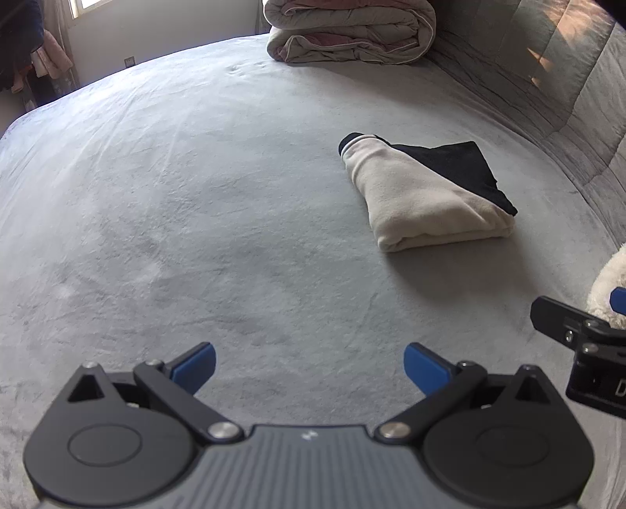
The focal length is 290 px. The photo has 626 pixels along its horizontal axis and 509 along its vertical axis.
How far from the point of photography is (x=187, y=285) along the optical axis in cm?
29.4

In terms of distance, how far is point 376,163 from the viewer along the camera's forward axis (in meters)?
0.342

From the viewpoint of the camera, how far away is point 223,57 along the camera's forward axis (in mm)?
735

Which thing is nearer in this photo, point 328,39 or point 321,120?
point 321,120

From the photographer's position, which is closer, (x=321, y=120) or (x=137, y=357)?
(x=137, y=357)

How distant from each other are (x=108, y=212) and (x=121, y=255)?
105 mm

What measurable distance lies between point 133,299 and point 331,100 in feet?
1.630

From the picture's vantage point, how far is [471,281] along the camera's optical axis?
0.955 ft

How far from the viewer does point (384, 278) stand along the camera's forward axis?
295mm

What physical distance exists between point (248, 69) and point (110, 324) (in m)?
0.725

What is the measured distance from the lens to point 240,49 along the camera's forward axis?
2.587 ft

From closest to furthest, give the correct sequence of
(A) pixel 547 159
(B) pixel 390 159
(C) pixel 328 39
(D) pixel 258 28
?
1. (B) pixel 390 159
2. (A) pixel 547 159
3. (C) pixel 328 39
4. (D) pixel 258 28

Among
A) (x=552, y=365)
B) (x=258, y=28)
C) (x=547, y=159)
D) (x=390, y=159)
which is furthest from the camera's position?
(x=258, y=28)

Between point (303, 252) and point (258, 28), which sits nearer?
point (303, 252)

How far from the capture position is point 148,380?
0.079 metres

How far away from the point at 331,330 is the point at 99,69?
258.0 cm

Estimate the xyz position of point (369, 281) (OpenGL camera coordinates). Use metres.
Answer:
(0.063, -0.005, -0.293)

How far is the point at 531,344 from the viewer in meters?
0.248

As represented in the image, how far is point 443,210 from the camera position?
28.6 cm

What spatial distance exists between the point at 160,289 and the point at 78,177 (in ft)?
1.235

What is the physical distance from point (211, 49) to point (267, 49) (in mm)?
360

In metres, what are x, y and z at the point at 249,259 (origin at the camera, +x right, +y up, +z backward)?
(-0.063, 0.018, -0.310)

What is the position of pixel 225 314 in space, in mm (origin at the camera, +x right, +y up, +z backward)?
(-81, -38, -277)
